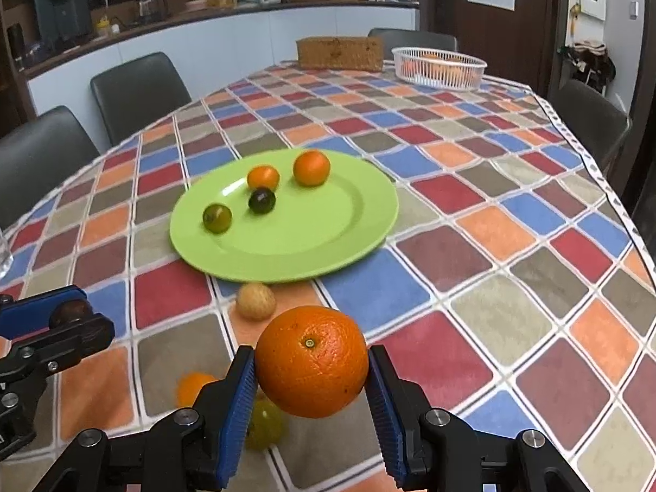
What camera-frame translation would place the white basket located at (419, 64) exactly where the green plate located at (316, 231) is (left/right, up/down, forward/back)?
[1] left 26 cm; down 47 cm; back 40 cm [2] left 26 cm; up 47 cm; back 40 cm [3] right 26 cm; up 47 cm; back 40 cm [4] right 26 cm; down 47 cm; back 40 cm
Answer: 1
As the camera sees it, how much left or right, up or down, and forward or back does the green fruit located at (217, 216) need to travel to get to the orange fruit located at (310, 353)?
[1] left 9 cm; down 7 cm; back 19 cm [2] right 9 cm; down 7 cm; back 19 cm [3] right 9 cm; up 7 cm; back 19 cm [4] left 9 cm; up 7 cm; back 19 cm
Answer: 2
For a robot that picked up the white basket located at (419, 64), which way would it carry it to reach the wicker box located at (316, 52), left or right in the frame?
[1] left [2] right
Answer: 1
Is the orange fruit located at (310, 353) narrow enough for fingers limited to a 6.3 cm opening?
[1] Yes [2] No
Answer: 1
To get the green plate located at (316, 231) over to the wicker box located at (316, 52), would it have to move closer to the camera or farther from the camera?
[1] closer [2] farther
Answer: 2
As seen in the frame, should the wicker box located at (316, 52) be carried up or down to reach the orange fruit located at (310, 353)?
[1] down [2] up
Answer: 1
